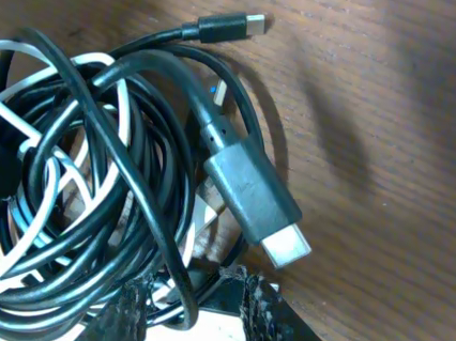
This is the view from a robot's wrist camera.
How far is the large flat plug near column 260, row 206 from the tool's pointing line, up or down, in the wrist camera image in centimeters? -> up 2.2
Do the fingers need to come up or go down in the wrist cam's view to aim at the slim plug near column 233, row 26? -> up
Before grasping the large flat plug near column 260, row 206, does the gripper need to go left? -> No
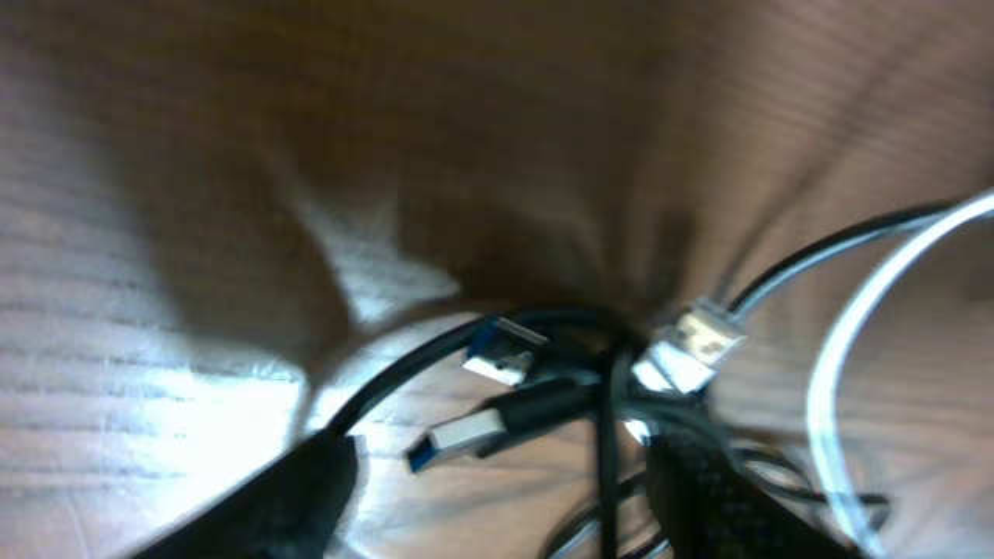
How far is the silver plug near column 691, row 343 from the tool's pointing line, up or down, in the wrist camera image in centimeters? -> up 1.3
Before grasping the silver plug near column 691, row 343, does the gripper need to go left? -> No
